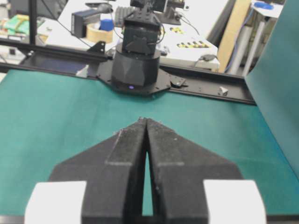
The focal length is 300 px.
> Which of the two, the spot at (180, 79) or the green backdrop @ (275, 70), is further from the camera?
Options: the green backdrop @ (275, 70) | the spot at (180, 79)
the spot at (180, 79)
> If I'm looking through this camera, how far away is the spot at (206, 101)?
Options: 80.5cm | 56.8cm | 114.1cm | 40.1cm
80.5cm
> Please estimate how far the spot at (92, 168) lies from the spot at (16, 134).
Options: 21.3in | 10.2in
21.3in
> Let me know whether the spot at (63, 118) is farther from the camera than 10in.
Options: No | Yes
Yes
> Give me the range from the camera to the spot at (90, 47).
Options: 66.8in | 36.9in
36.9in
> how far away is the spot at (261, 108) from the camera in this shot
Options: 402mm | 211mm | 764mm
764mm
